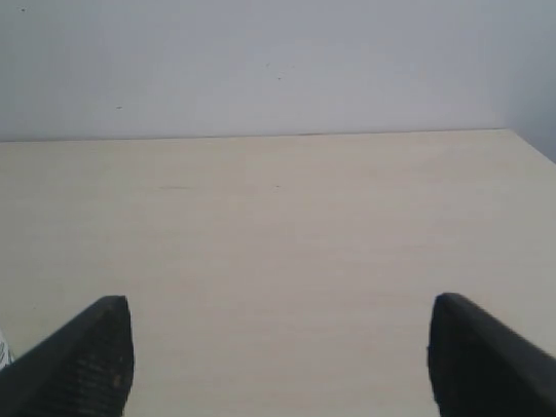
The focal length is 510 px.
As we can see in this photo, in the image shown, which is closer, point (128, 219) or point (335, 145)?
point (128, 219)

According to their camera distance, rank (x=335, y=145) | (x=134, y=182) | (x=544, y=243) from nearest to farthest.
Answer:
(x=544, y=243) < (x=134, y=182) < (x=335, y=145)

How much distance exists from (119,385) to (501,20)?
0.649m

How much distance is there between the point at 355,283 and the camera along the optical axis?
0.429 m

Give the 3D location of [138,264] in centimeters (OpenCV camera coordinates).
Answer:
(-12.2, 4.9, 44.4)

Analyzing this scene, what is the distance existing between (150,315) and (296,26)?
37.9 cm

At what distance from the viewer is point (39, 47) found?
1.911ft

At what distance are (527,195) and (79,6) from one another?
536 millimetres

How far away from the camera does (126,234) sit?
47.9cm

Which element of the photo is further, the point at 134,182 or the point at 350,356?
the point at 134,182

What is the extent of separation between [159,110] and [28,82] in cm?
15.4

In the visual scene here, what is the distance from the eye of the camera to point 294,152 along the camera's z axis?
2.074 feet

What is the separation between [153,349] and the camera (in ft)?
1.202

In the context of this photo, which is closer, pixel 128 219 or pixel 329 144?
pixel 128 219

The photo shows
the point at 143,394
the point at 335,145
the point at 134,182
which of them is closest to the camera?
the point at 143,394

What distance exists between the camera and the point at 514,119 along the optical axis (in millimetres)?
696

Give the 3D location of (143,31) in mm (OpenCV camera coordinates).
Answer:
(-156, -205, 582)

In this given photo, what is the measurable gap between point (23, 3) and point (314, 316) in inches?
18.29

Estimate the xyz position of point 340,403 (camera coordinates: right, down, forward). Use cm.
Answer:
(4.0, 12.5, 33.3)

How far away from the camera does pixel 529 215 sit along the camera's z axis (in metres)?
0.524

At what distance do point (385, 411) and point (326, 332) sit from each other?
7.3cm

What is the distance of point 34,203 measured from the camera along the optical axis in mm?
521

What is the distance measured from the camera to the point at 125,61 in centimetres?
60.0
